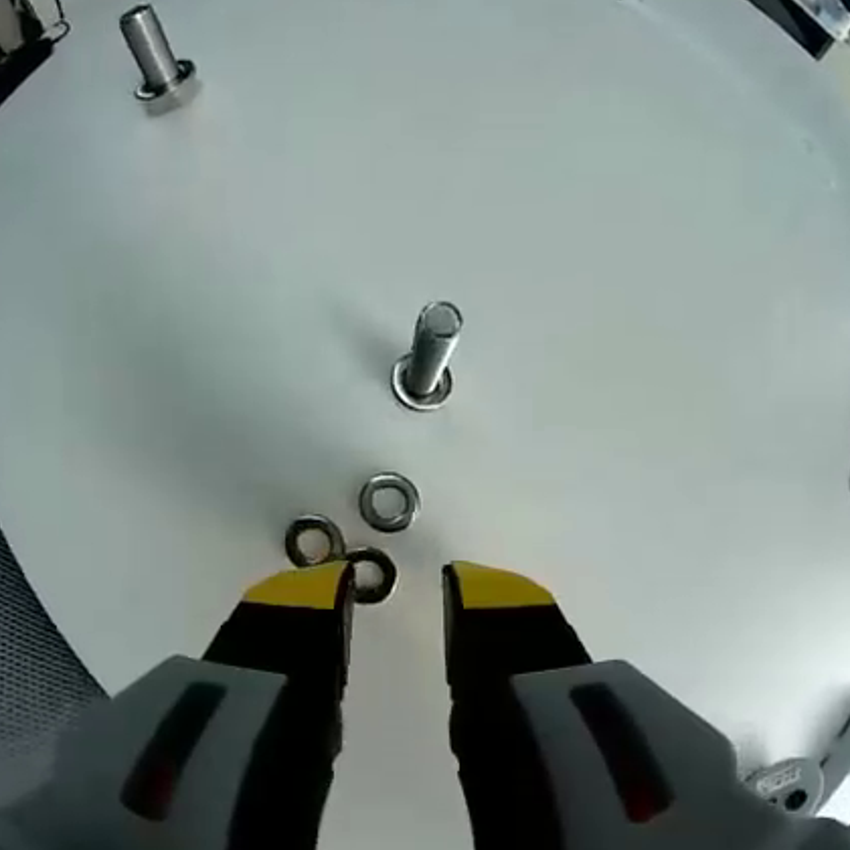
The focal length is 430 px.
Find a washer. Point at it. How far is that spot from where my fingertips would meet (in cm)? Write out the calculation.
Where the fingertips would meet: pixel (416, 554), depth ≈ 12.8 cm
Washer: pixel (387, 482), depth ≈ 13.6 cm
Ahead = object depth - fingertip depth = 13.6 - 12.8 = 0.8 cm
Right of the fingertips ≈ -0.9 cm
Down from the fingertips ≈ -2.2 cm
Distance = sqrt(ahead^2 + right^2 + down^2) = sqrt(0.8^2 + (-0.9)^2 + (-2.2)^2) = 2.5 cm
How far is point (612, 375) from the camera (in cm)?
14.4
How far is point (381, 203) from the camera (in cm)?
16.2
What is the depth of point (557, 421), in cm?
14.0
